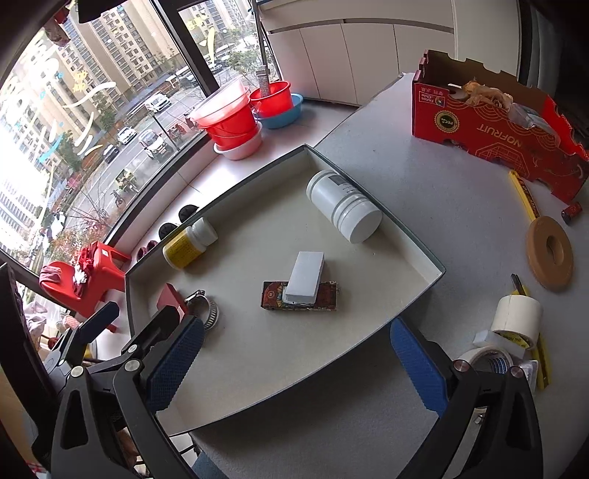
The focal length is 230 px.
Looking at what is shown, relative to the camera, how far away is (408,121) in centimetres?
28.2

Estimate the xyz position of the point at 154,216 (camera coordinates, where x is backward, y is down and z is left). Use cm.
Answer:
(-125.0, -23.3, 92.8)

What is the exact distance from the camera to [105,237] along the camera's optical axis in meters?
1.094

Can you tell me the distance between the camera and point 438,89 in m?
0.177

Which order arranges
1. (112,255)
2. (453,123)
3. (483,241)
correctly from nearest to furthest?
(483,241) → (453,123) → (112,255)

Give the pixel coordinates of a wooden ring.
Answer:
(549, 250)

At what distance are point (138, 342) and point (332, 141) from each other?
32.2 centimetres

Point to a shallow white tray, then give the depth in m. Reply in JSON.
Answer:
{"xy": [420, 250], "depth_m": 0.162}

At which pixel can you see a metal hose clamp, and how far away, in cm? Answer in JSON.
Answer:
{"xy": [206, 309], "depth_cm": 21.2}

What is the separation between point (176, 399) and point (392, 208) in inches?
12.12

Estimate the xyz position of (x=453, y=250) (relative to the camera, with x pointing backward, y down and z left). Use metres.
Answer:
(-0.181, -0.002, -0.150)

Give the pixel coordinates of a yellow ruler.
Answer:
(523,195)

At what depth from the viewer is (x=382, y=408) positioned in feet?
0.457

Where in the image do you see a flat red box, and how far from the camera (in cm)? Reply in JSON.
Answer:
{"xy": [168, 297], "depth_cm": 21.3}

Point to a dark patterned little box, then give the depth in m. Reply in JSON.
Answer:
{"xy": [328, 294], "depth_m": 0.181}

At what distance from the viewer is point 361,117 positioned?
1.020 feet

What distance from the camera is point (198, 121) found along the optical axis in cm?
99.7

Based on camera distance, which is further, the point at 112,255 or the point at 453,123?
the point at 112,255

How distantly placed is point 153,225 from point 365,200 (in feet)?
4.826

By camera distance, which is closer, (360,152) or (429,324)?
(429,324)

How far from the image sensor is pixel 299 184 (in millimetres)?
262

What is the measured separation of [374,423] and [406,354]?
0.101m

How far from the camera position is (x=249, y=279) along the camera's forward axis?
0.722 ft
